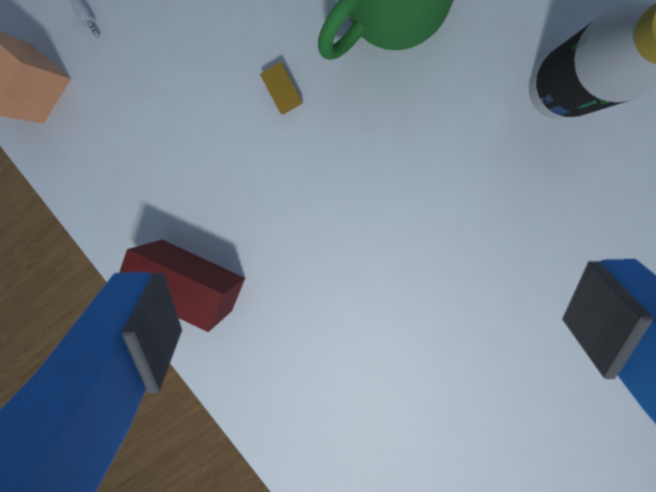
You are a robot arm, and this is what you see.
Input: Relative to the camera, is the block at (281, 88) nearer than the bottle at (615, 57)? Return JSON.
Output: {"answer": false}
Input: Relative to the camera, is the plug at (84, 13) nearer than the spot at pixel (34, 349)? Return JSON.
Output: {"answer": true}
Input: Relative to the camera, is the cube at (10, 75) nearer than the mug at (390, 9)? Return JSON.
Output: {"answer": false}
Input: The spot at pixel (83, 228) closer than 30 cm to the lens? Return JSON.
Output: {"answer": false}
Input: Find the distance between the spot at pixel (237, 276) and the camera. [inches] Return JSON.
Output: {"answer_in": 13.5}
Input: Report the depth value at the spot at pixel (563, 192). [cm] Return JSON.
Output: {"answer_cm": 30.1}
